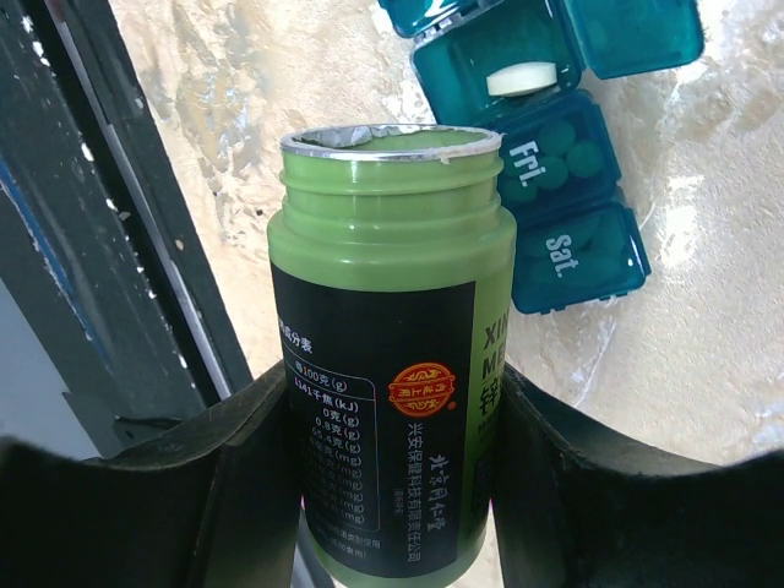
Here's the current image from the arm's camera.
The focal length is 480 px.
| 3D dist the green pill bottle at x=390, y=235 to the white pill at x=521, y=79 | 0.080 meters |
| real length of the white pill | 0.018 meters |
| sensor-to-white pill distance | 0.130 meters |
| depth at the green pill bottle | 0.077 meters |
